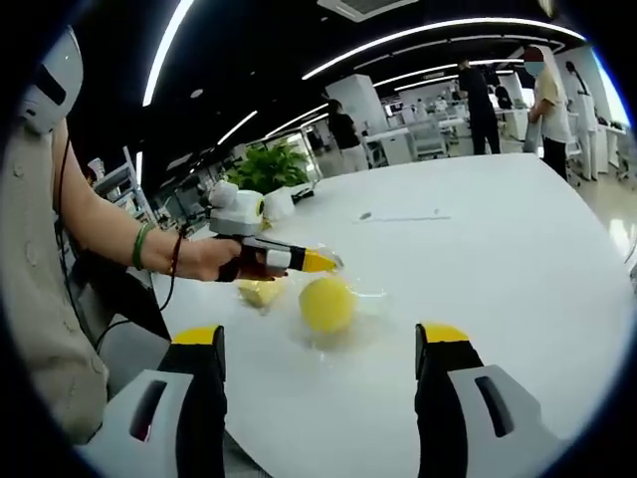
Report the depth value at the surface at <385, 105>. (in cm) Depth: 511.4 cm.
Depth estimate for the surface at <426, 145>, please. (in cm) 261.6 cm.
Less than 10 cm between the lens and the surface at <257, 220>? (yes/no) no
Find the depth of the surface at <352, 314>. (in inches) Estimated at 12.4 in.
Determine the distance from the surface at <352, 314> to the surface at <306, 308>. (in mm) It comes to 76 mm.
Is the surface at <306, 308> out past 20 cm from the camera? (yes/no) yes
